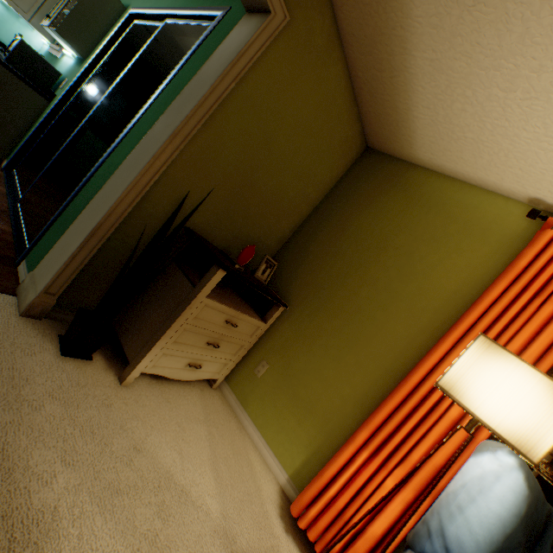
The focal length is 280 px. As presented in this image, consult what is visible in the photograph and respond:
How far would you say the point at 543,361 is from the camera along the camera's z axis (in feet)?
4.57

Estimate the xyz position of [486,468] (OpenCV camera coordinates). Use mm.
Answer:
(812, 745, 1071)

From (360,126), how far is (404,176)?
1.89 ft

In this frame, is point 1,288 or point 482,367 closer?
point 482,367

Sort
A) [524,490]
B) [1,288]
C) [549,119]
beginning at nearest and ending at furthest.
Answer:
[524,490]
[549,119]
[1,288]

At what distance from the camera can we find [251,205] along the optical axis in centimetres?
211

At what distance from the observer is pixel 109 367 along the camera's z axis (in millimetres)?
1658

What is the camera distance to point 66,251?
5.06ft

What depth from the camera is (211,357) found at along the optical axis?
2.03 meters

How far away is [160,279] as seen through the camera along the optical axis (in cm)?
180

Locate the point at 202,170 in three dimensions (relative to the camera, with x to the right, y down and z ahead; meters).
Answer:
(-0.46, -0.66, 1.71)

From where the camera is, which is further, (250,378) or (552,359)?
(250,378)

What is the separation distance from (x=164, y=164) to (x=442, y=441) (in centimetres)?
184

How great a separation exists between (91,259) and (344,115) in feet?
6.81

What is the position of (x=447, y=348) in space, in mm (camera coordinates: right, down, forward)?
(971, 411, 1573)

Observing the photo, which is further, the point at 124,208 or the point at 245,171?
the point at 245,171

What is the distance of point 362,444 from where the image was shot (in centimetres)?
168

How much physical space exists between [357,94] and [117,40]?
2.64m

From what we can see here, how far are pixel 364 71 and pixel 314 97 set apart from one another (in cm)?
37

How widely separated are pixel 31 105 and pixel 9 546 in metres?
3.82

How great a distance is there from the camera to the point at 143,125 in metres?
1.72

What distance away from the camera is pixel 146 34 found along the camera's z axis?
300 centimetres

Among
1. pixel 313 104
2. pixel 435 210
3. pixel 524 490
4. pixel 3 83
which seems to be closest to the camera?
pixel 524 490
